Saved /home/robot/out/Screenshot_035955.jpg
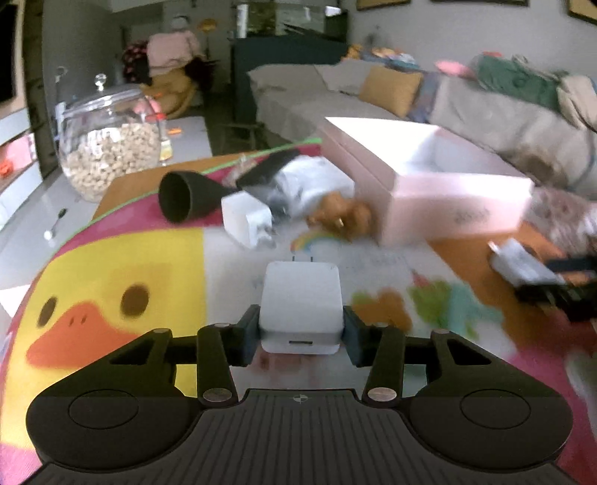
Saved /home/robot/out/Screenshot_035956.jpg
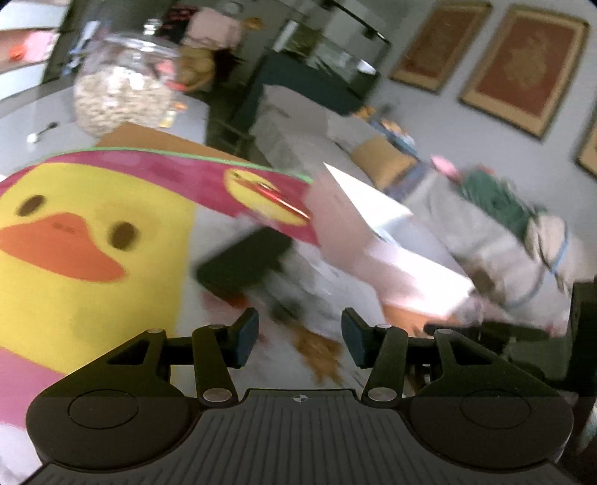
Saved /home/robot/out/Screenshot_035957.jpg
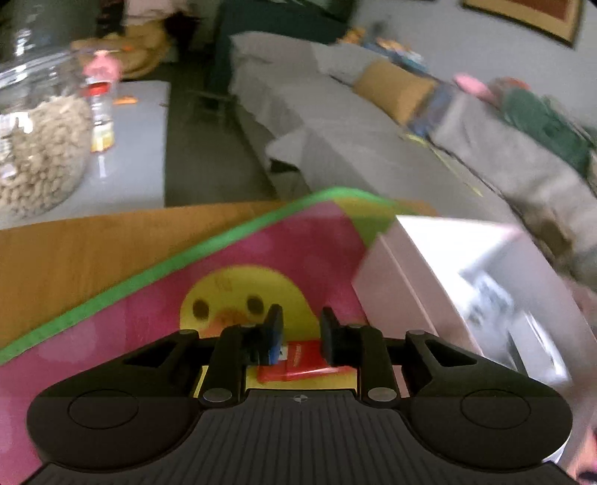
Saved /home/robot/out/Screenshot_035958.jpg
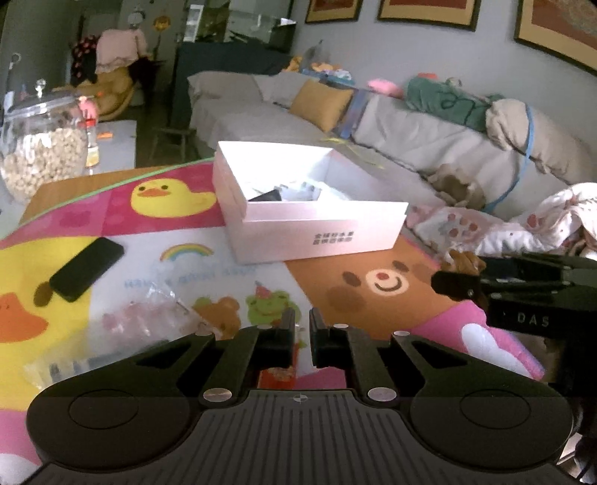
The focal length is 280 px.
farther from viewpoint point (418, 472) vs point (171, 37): point (171, 37)
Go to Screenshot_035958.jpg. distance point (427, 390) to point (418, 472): 2.7 cm
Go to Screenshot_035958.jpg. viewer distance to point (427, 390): 5.8 cm
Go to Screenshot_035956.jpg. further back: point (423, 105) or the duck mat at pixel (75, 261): point (423, 105)
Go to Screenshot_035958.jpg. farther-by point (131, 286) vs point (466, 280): 4.6 cm
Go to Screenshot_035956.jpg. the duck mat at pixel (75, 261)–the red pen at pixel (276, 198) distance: 27.8 cm
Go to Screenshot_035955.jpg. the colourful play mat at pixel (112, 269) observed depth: 18.4 cm
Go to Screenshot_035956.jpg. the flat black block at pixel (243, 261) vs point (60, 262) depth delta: 8.0 cm
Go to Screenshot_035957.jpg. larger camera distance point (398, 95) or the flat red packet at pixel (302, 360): point (398, 95)
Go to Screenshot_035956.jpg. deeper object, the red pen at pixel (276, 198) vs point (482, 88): point (482, 88)
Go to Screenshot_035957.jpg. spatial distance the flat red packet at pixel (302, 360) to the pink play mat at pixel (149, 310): 9.4 cm
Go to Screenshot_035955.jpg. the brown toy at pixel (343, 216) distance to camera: 24.0 cm
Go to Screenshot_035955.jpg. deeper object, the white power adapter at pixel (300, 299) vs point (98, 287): point (98, 287)
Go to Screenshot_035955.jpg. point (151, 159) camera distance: 56.1 cm
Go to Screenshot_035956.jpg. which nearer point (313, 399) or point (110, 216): point (313, 399)
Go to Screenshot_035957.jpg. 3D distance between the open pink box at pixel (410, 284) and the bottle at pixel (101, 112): 60.5 cm
